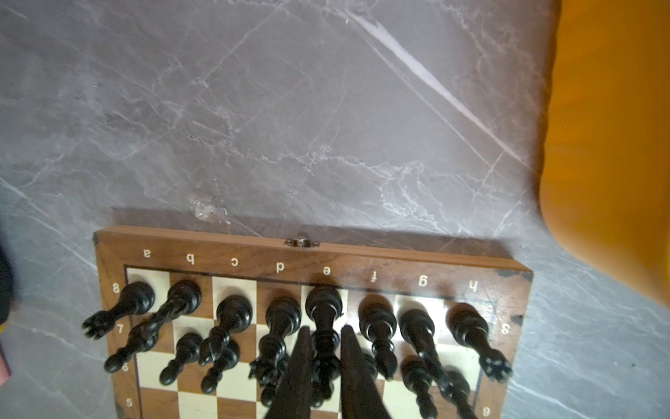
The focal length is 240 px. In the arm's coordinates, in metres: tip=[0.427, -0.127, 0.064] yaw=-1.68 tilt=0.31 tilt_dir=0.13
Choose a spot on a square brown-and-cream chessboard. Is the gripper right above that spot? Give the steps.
Square brown-and-cream chessboard: pixel (259, 268)
Spot straight below the gripper: (325, 333)
Offset right in the picture ≈ -0.039 m
Offset up in the picture ≈ 0.013 m
Picture right, in the arm's axes = (cos(yaw), sin(yaw)) = (cos(-1.68), sin(-1.68)) = (-0.109, -0.994)
Picture up, in the arm's axes = (-sin(yaw), cos(yaw)) = (0.994, -0.109)
Move = offset right · picture right + offset up · picture up = -0.039 · (-0.109, -0.994) + 0.013 · (0.994, -0.109) = (0.017, 0.037) m
Target = tip + move = (0.427, -0.127) + (0.017, 0.037) = (0.444, -0.090) m
Distance to move = √(0.017² + 0.037²) = 0.041 m
Lined up (within 0.02 m)? 0.041 ≥ 0.02, so no
